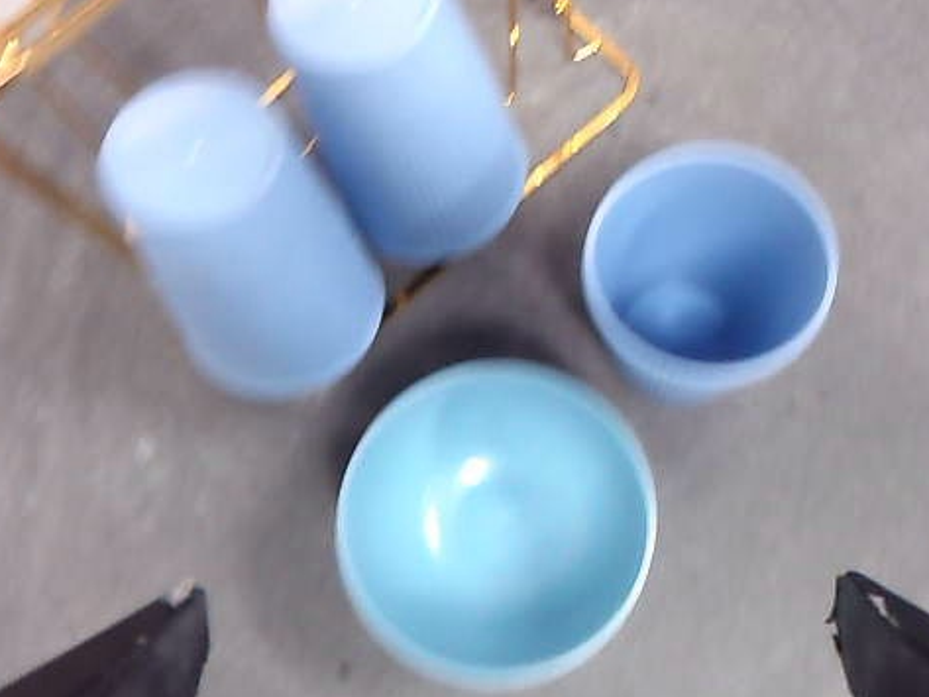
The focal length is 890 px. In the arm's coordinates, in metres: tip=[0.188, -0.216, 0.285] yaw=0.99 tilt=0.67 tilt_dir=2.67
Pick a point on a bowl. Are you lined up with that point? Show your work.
Bowl: pixel (497, 503)
Spot straight below the gripper: (581, 645)
Error right in the image ≈ -0.035 m
Error up in the image ≈ 0.059 m
Image right, in the arm's axes = (cos(yaw), sin(yaw)) = (cos(0.99), sin(0.99)) = (0.549, 0.836)
Image up, in the arm's axes = (-sin(yaw), cos(yaw)) = (-0.836, 0.549)
Move = error right × image right + error up × image up = -0.035 × (0.549, 0.836) + 0.059 × (-0.836, 0.549) = (-0.069, 0.003) m
Target = tip + move = (0.188, -0.216) + (-0.069, 0.003) = (0.119, -0.213) m
Distance to move = √((-0.069)² + 0.003²) = 0.069 m
Lined up (within 0.02 m)? 0.069 ≥ 0.02, so no
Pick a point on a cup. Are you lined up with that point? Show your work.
Cup: pixel (711, 258)
Spot straight below the gripper: (581, 645)
Error right in the image ≈ 0.059 m
Error up in the image ≈ 0.155 m
Image right, in the arm's axes = (cos(yaw), sin(yaw)) = (cos(0.99), sin(0.99)) = (0.549, 0.836)
Image up, in the arm's axes = (-sin(yaw), cos(yaw)) = (-0.836, 0.549)
Move = error right × image right + error up × image up = 0.059 × (0.549, 0.836) + 0.155 × (-0.836, 0.549) = (-0.097, 0.134) m
Target = tip + move = (0.188, -0.216) + (-0.097, 0.134) = (0.091, -0.082) m
Distance to move = √((-0.097)² + 0.134²) = 0.165 m
Lined up (within 0.02 m)? 0.165 ≥ 0.02, so no
